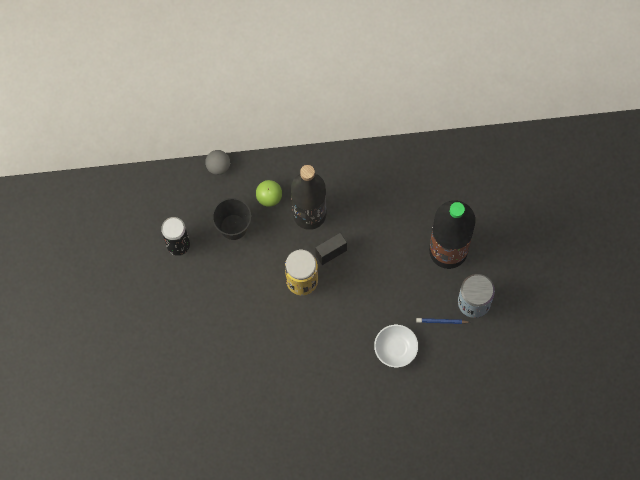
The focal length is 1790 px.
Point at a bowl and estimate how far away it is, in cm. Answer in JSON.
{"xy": [396, 346], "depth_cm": 398.8}
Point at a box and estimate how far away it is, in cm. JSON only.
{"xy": [331, 248], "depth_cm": 398.7}
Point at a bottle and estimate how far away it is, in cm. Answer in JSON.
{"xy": [308, 199], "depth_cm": 387.8}
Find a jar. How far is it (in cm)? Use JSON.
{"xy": [301, 272], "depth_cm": 389.5}
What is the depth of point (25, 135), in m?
5.032
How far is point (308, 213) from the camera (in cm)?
395.1
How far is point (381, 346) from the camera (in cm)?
398.4
